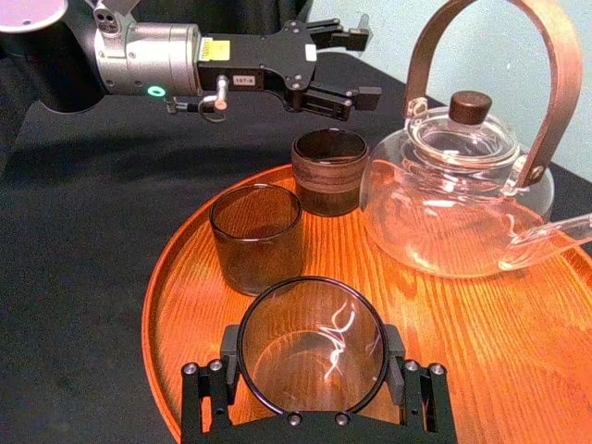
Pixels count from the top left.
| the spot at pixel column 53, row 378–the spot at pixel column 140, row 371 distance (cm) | 6 |
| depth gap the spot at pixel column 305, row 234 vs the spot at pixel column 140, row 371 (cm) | 10 |
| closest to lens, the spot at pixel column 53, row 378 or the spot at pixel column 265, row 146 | spot at pixel column 53, row 378 |
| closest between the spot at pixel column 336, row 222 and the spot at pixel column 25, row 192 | spot at pixel column 336, row 222 |
